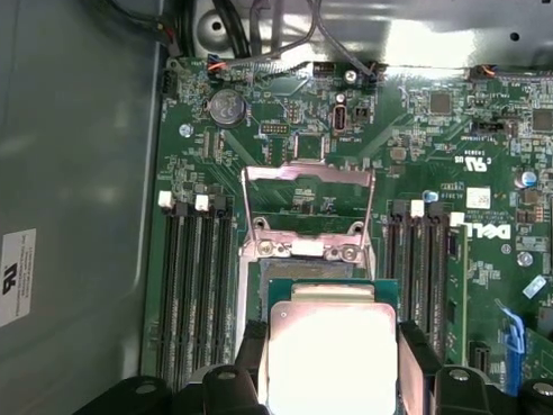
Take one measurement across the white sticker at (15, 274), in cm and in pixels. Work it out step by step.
Actual span ~ 3.0 cm
Opposite edges: (12, 321), (19, 232)
Span in the image = sqrt((19 - 12)**2 + (321 - 232)**2) = 89 px
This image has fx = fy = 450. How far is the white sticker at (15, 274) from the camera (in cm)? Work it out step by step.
Depth = focal length * actual span / span in the image = 450 * 3.0 / 89 = 15.2 cm
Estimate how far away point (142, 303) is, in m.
0.252
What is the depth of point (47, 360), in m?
0.168
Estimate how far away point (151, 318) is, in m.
0.250
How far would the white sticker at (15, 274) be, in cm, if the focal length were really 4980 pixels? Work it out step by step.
Depth = focal length * actual span / span in the image = 4980 * 3.0 / 89 = 167.9 cm
